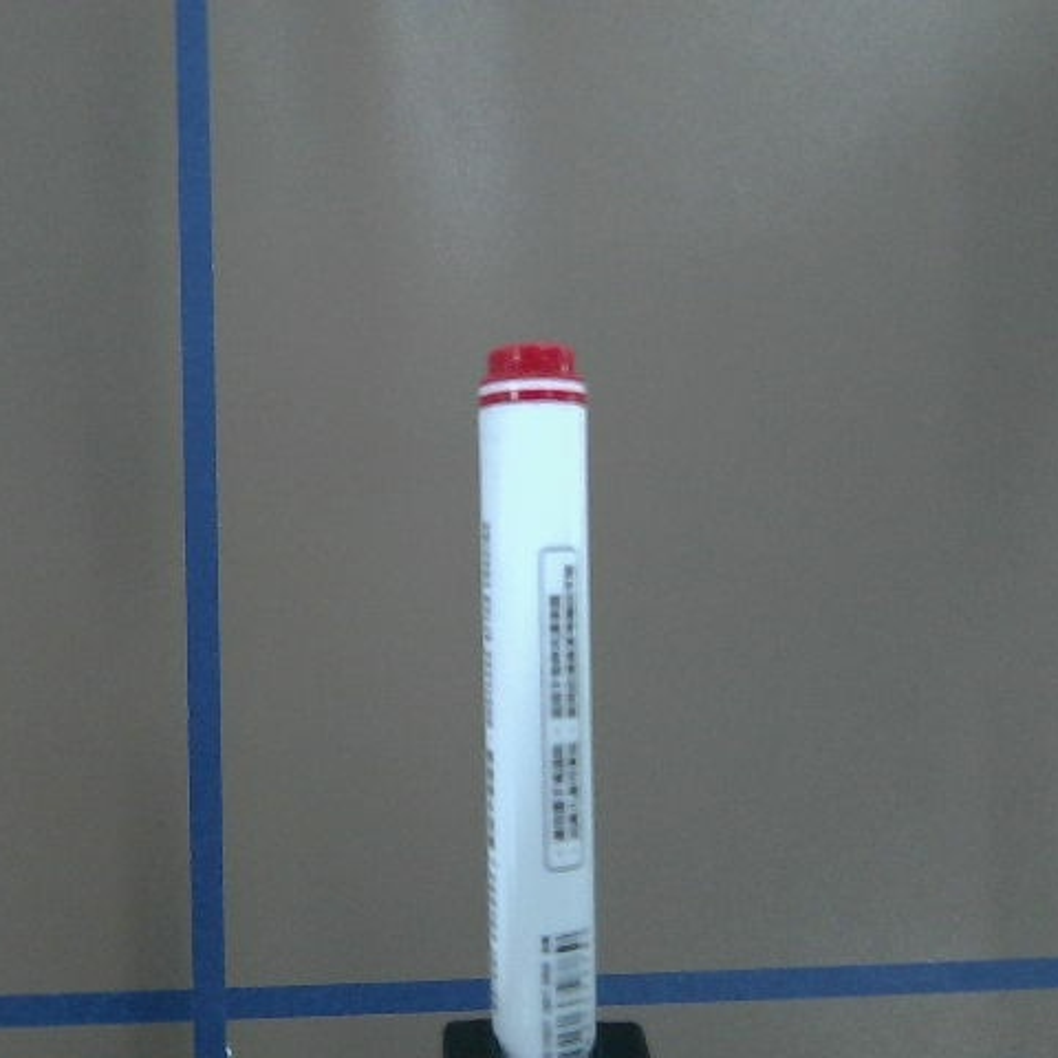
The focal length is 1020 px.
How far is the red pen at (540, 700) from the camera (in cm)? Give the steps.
Actual size ~ 1.4 cm
Endpoints: (486, 701), (592, 700)
Apparent size = sqrt((592 - 486)**2 + (701 - 700)**2) = 106 px
Depth = focal length * actual size / apparent size = 1020 * 1.4 / 106 = 13.5 cm
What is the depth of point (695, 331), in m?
0.328
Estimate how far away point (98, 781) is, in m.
0.319
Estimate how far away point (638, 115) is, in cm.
32.8
